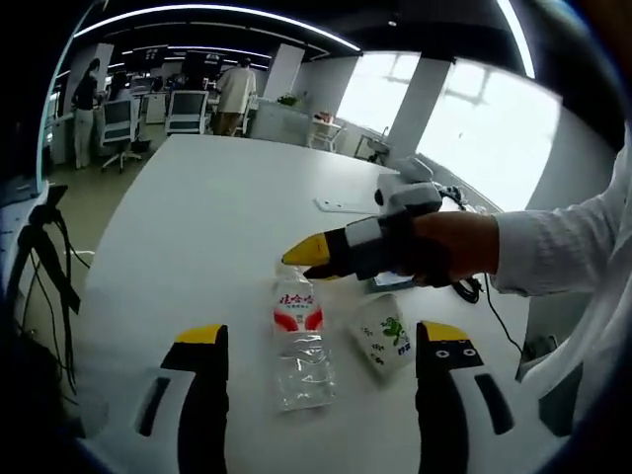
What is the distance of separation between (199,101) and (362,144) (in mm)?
2582

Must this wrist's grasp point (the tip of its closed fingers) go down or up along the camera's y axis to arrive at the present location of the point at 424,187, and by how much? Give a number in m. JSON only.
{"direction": "up", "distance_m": 0.103}

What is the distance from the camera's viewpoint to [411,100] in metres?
2.535

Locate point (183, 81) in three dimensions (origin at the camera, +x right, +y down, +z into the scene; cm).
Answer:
(-165.8, -183.1, 153.8)

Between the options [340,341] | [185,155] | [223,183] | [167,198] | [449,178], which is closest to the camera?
[340,341]

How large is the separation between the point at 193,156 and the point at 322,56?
6.194m

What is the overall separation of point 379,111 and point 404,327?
3.942m

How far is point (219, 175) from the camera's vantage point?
1.517ft

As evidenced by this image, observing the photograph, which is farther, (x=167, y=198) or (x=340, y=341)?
(x=167, y=198)

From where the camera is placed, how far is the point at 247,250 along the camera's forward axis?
0.296 meters

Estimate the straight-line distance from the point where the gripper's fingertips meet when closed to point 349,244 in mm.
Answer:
79

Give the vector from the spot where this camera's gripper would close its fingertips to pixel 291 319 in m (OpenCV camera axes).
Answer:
(-0.024, 0.024, 0.047)

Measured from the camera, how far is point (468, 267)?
17.4 centimetres

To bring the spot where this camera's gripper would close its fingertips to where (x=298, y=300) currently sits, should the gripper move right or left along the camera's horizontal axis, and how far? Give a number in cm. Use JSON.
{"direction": "left", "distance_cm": 2.0}

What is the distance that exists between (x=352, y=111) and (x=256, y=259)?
14.582 ft

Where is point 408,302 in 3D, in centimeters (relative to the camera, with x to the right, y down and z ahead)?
(14.5, 11.4, 31.6)

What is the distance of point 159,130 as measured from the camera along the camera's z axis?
9.353ft

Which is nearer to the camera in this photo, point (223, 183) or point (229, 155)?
point (223, 183)

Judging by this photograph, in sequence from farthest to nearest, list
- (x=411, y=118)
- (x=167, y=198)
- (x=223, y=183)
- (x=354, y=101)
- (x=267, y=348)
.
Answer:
(x=354, y=101) → (x=411, y=118) → (x=223, y=183) → (x=167, y=198) → (x=267, y=348)

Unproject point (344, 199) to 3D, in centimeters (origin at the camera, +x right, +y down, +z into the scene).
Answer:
(6.1, -9.8, 57.4)

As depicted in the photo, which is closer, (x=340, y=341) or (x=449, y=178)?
(x=340, y=341)

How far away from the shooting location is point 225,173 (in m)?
0.478

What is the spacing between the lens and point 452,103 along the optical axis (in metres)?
2.034

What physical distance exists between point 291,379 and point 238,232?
241 millimetres

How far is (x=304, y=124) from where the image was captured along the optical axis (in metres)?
1.466

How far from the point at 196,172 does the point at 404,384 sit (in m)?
0.591

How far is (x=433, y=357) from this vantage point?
0.069 metres
